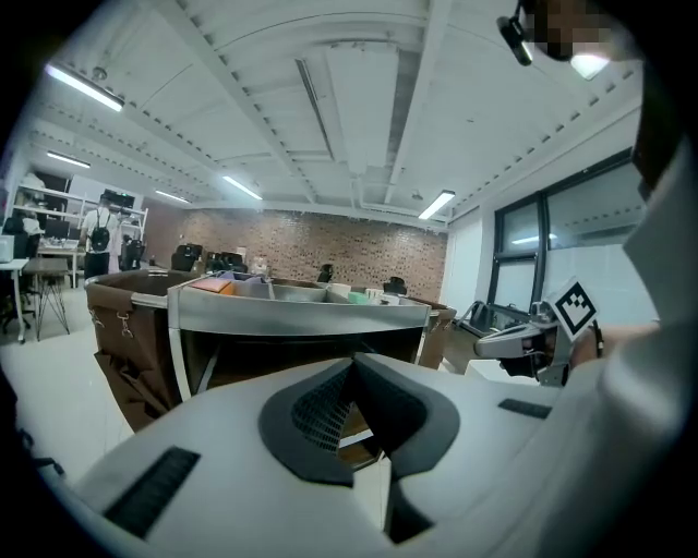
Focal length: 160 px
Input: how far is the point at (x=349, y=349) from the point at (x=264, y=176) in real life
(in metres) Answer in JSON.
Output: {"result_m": 3.748}
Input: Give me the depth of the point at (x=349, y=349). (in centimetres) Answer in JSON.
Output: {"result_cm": 79.7}
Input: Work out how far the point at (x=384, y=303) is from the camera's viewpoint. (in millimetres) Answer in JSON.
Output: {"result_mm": 551}
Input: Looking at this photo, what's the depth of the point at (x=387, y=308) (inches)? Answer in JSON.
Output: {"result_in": 18.8}
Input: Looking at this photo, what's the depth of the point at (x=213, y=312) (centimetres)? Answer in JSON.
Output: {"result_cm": 26.1}
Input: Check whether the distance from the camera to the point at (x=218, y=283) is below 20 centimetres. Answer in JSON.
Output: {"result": false}
